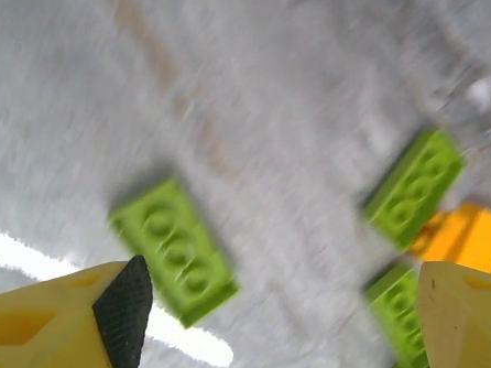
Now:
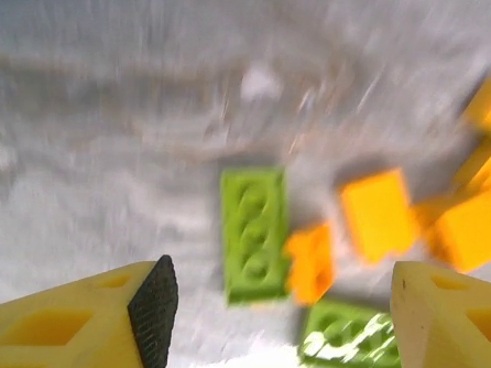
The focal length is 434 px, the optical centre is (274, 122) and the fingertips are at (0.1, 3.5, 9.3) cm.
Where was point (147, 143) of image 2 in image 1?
[401, 62]
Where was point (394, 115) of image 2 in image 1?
out of view
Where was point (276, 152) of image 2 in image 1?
[455, 147]
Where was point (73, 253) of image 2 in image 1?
[296, 90]
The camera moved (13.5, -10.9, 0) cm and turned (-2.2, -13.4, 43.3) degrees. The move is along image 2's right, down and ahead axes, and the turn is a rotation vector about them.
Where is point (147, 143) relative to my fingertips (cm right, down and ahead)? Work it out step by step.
Same point in image 1: (401, 62)
Lens distortion: small
Without the rotation = (401, 62) rotated by (2.2, 13.4, -43.3) degrees = (420, -76)
Shift in x = 420 - 147 = 273 px
Pixels from centre = 420 - 274 = 146 px
Depth = (focal length × move right - pixels from centre × move ahead) / shift = (434 × 13.5 - 146 × 0) / 273 = (5859 - 0) / 273 = 5859 / 273 = 21.5 cm
Right of the camera = (x - centre x) × depth / focal length = (147 - 274) × 21.5 / 434 = -6.3 cm
Down from the camera = (y - centre y) × depth / focal length = (143 - 122) × 21.5 / 434 = 1.0 cm
From the fingertips = (right, down, depth) - fingertips = (-6.3, 1.0, 21.5) - (0.1, 3.5, 9.3) = (-6.4, -2.5, 12.2) cm
Between the fingers? no
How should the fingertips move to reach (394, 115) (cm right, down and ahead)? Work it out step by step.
Same point in image 1: out of view, so can't triangulate
Depth by eye ≈ 23.9 cm
Right of the camera = (x - centre x) × depth / focal length = (394 - 274) × 23.9 / 434 = 6.6 cm
Down from the camera = (y - centre y) × depth / focal length = (115 - 122) × 23.9 / 434 = -0.4 cm
From the fingertips = (right, down, depth) - fingertips = (6.6, -0.4, 23.9) - (0.1, 3.5, 9.3) = (6.5, -3.9, 14.6) cm
Between the fingers? no
